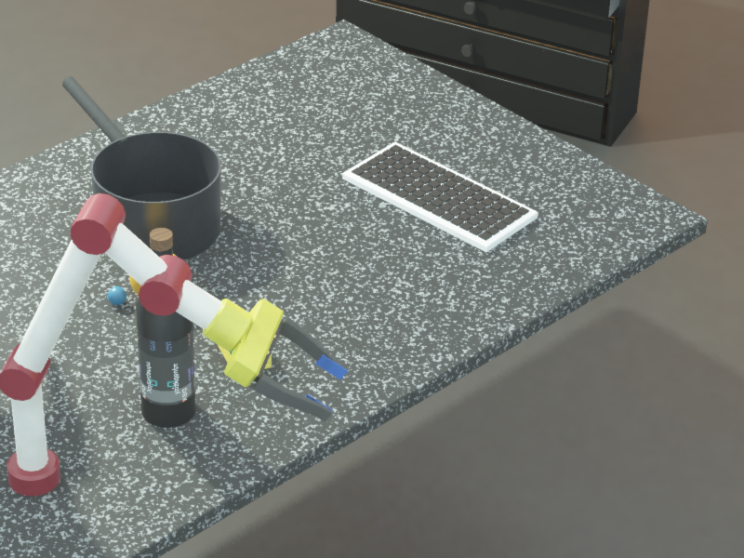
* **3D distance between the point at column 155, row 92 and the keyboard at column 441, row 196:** 1.6 meters
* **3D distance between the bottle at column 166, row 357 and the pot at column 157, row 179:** 0.6 meters
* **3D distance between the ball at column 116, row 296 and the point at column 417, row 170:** 0.6 meters
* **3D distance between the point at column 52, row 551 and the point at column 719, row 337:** 1.8 meters
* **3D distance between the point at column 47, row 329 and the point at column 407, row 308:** 0.7 meters
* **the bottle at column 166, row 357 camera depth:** 2.9 meters
